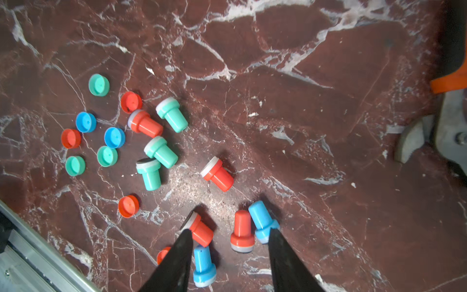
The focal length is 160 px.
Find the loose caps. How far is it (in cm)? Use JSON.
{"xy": [99, 84], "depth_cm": 22.7}
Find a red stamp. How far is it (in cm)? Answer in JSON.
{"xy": [242, 231], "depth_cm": 17.4}
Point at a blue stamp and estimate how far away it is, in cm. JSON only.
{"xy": [262, 219], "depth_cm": 17.0}
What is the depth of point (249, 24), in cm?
18.5
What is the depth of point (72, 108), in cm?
24.1
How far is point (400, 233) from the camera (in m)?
0.161
